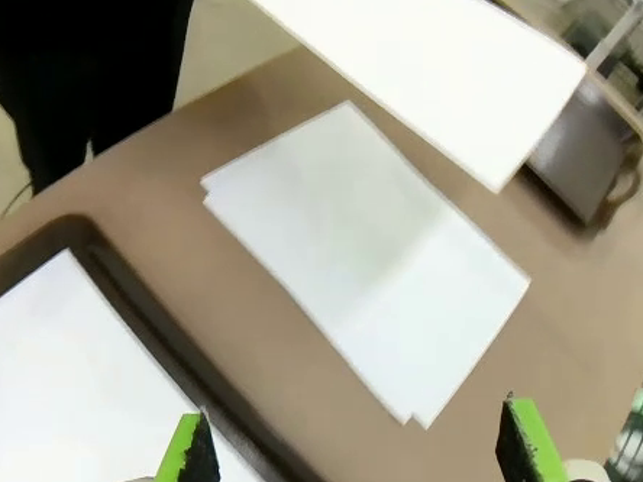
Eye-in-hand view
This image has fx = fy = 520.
Q1. I need to know which of the white sheet at column 406, row 285 and the paper at column 469, row 78 is farther from the camera. Use a full sentence.
A1. Of the white sheet at column 406, row 285 and the paper at column 469, row 78, the camera is farther from the white sheet.

Q2. How long would the white sheet at column 406, row 285 be if I held it up to a ruler (cm)? Use a full sentence.
A2. The actual length of the white sheet at column 406, row 285 is close to 31.1 cm.

Q3. What is the true 3D distance from the white sheet at column 406, row 285 to the paper at column 469, row 78 (cm)? Use a full sentence.
A3. Between the white sheet at column 406, row 285 and the paper at column 469, row 78, the distance is 22.3 cm.

